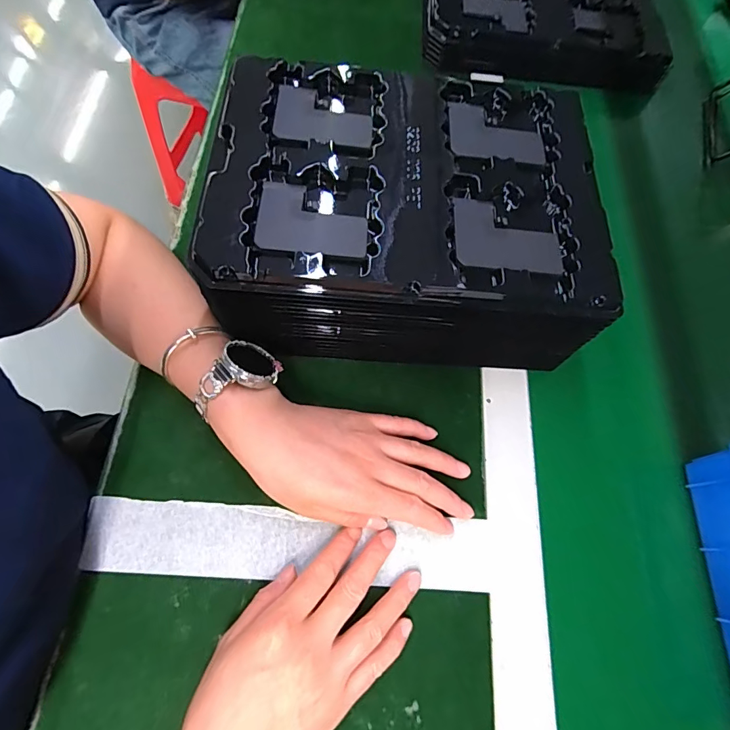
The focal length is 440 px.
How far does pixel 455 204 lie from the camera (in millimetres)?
319

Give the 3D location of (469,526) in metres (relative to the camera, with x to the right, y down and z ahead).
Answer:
(0.081, 0.125, 0.339)

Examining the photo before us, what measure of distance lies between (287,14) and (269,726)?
0.740 m

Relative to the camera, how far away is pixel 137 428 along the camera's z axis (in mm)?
352

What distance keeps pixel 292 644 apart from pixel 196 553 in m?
0.101

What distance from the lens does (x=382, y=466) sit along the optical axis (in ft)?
1.037

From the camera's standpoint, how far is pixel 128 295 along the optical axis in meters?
0.336

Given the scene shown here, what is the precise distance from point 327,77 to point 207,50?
0.606 meters

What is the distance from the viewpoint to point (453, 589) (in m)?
0.320

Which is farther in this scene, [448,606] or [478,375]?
[478,375]

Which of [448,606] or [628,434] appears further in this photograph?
[628,434]

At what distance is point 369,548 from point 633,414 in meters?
0.254

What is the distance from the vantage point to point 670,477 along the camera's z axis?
14.47 inches

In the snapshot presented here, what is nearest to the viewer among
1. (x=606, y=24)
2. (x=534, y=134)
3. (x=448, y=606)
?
(x=448, y=606)

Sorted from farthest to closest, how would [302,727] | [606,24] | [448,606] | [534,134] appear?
[606,24] > [534,134] > [448,606] > [302,727]

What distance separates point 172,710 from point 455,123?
46.3 cm

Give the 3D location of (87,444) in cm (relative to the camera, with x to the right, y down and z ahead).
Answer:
(-23.9, 6.8, 37.7)

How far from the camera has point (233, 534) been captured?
32.6 centimetres

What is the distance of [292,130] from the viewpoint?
0.331 m

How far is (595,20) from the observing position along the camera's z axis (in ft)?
1.757

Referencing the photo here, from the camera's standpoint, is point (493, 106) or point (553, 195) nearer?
point (553, 195)

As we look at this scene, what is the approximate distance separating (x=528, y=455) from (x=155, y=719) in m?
0.320

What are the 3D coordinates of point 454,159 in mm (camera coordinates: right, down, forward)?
(68, -157, 334)
